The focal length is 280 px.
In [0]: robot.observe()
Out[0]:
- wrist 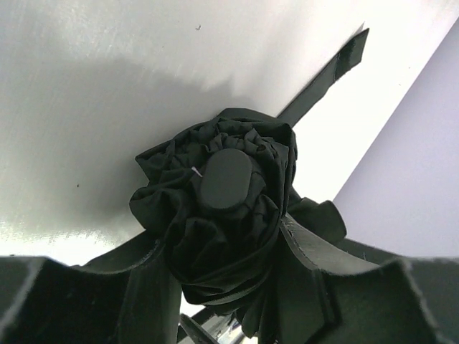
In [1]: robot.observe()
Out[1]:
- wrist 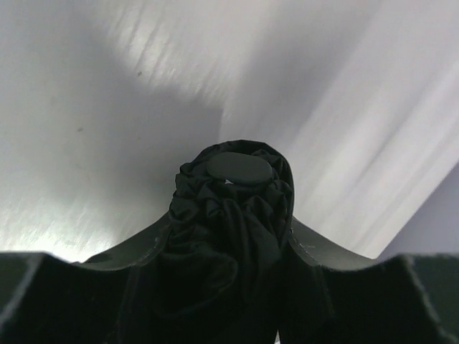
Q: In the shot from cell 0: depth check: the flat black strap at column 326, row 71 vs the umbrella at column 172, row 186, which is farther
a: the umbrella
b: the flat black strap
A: b: the flat black strap
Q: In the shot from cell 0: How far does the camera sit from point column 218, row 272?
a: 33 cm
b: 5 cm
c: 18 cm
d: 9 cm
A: d: 9 cm
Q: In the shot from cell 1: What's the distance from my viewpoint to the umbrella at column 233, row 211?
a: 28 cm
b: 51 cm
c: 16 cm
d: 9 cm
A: d: 9 cm
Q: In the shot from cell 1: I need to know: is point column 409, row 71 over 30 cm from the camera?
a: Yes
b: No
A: b: No
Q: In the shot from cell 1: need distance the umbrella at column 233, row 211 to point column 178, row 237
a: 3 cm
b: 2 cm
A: b: 2 cm
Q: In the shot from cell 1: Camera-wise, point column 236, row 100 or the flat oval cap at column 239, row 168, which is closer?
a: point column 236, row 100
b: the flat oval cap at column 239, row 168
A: b: the flat oval cap at column 239, row 168
